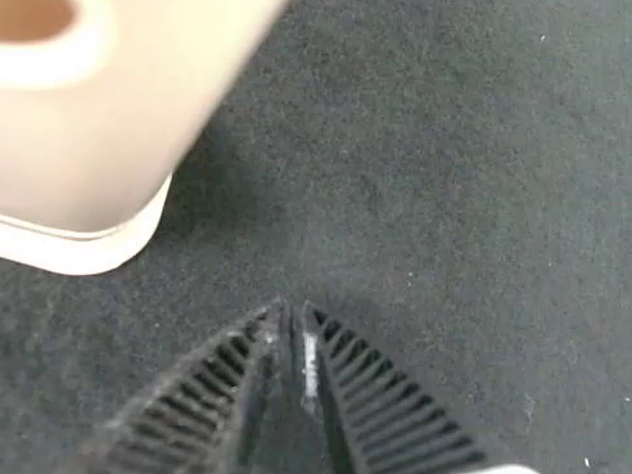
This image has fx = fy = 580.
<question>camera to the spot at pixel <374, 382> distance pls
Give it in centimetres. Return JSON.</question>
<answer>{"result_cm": 10.2}</answer>
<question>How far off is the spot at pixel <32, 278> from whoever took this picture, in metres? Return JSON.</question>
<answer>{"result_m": 0.124}</answer>
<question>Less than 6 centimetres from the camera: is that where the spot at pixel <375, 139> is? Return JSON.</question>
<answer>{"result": false}</answer>
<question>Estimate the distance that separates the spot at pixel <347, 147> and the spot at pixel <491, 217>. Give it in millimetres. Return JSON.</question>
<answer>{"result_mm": 48}</answer>
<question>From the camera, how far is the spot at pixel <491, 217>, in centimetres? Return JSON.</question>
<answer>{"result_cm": 16.8}</answer>
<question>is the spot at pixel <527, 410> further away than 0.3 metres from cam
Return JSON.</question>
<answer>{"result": false}</answer>
